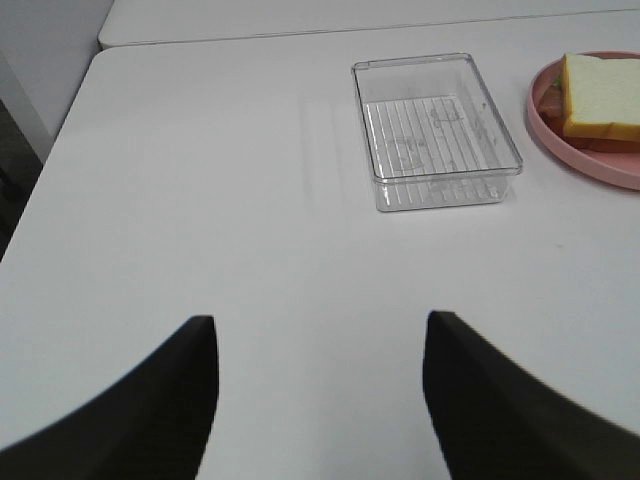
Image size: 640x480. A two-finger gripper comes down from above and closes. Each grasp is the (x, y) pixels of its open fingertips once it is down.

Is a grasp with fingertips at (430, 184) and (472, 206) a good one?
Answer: No

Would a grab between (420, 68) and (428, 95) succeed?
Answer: Yes

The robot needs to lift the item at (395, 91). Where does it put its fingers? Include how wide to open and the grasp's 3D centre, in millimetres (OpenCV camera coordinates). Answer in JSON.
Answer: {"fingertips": [[458, 127], [516, 134]], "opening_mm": 58, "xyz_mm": [174, -90, 511]}

